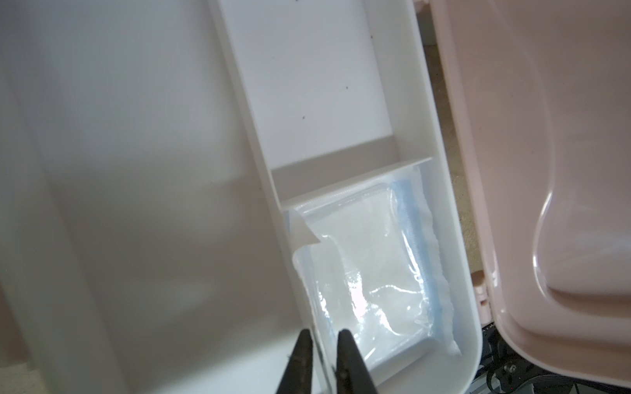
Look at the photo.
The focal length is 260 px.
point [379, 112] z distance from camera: 12.4 cm
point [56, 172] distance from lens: 8.3 cm
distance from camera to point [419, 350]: 13.7 cm
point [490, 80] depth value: 11.1 cm
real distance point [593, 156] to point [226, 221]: 14.8 cm
